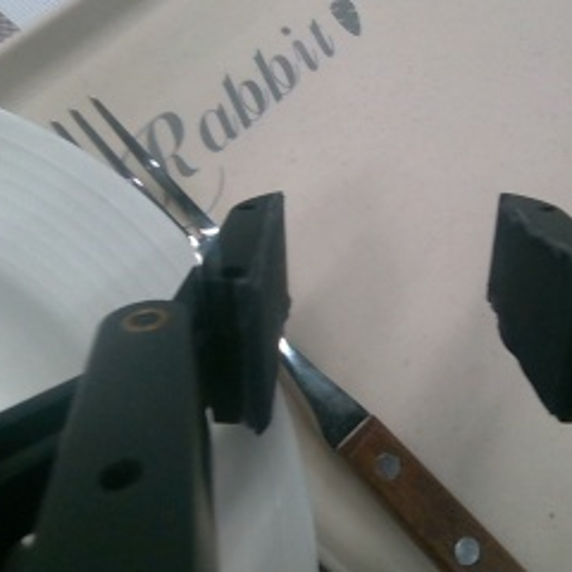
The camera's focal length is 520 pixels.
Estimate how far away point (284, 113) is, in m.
0.159
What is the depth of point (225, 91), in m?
0.157
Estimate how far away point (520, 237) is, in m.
0.099
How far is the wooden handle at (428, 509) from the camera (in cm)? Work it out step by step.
True size ≈ 1.3 cm
Edges: (408, 530), (446, 492)
Apparent size = sqrt((446 - 408)^2 + (530 - 492)^2) = 54 px
Distance = focal length * true size / apparent size = 520 * 1.3 / 54 = 12.5 cm
